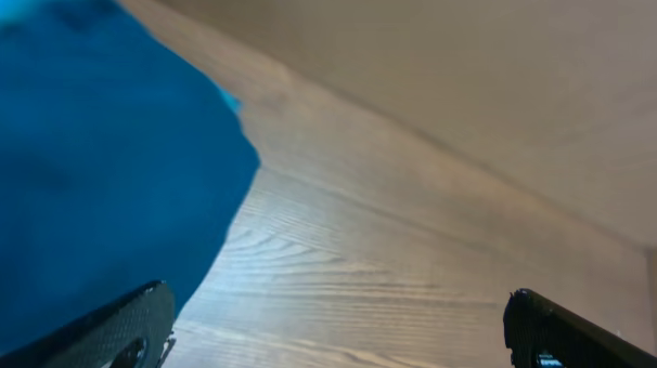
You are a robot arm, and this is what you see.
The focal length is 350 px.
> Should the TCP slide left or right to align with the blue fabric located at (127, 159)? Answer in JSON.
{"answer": "left"}
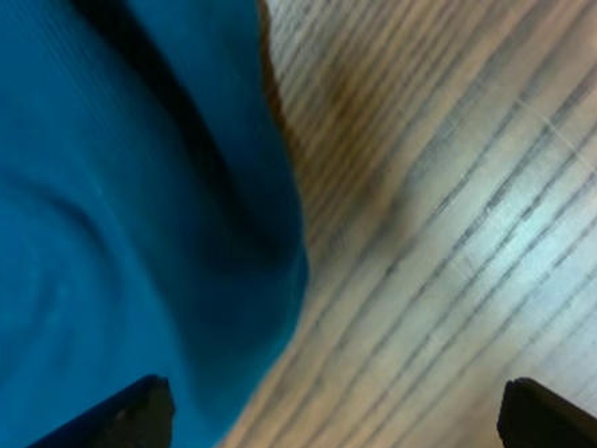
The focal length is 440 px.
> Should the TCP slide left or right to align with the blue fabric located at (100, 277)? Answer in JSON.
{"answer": "left"}
